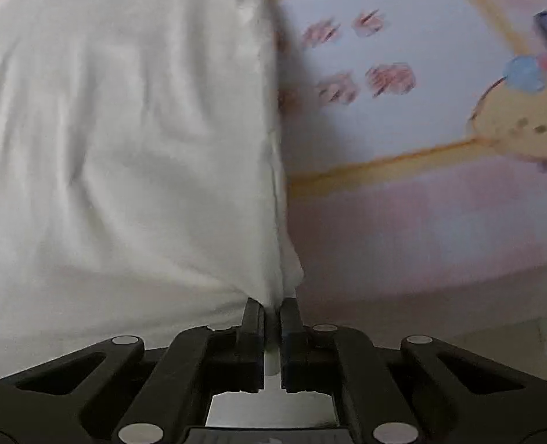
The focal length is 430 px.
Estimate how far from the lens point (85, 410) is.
6 centimetres, roughly.
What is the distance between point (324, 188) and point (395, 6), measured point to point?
Close to 17 centimetres.
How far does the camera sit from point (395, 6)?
It's roughly 29 centimetres from the lens.
